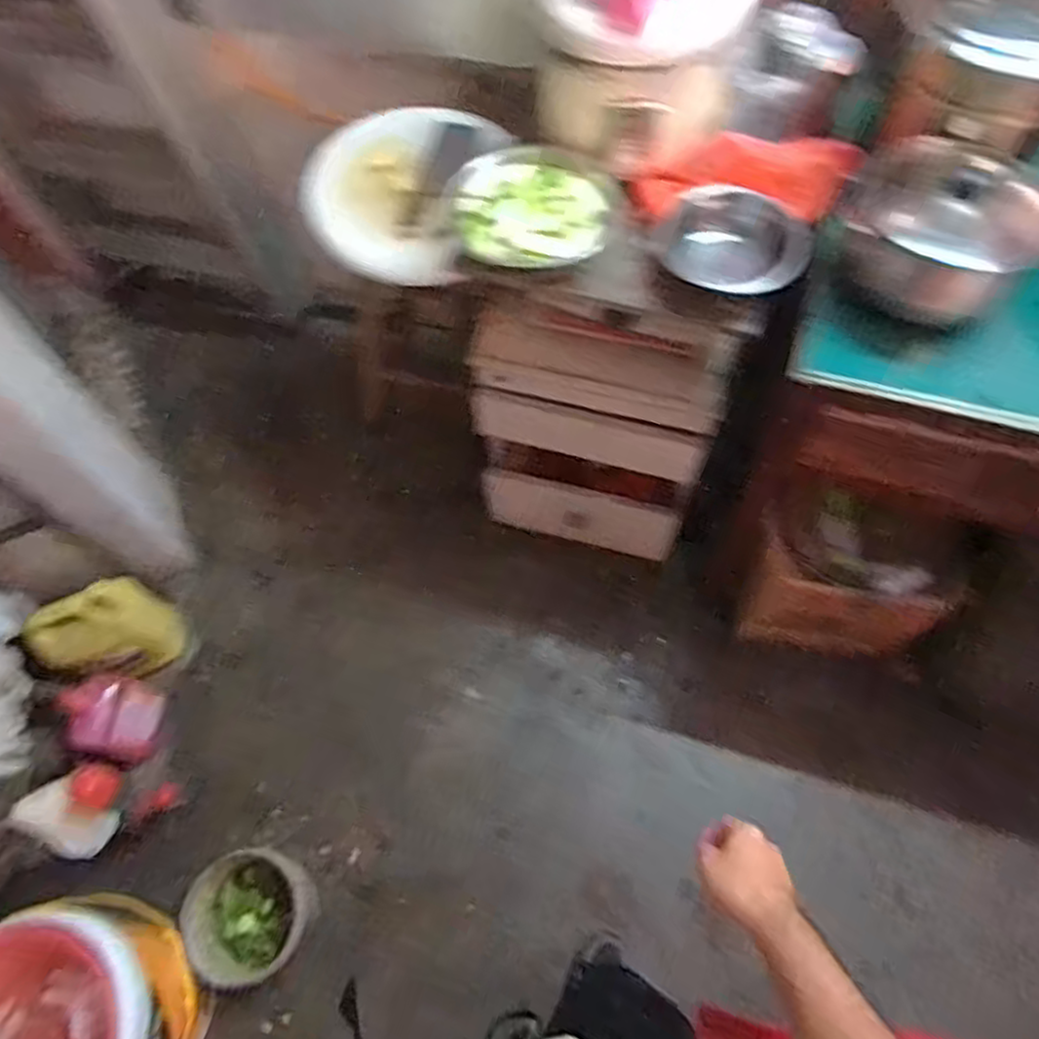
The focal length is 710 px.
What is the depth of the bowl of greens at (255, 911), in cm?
127.7
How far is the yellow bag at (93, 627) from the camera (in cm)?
142.9
